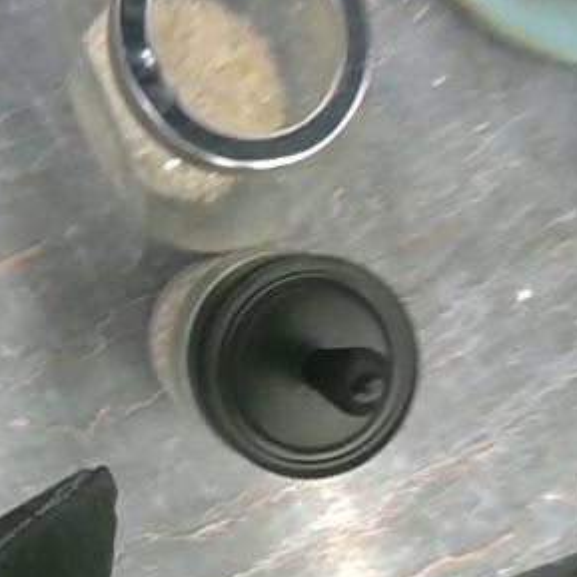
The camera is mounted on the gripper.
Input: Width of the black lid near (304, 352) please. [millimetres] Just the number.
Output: 61
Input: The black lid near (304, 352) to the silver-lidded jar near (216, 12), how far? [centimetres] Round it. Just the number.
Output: 16
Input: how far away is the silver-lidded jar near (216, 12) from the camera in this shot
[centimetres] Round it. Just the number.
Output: 31
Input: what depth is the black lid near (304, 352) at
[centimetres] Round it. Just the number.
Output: 22
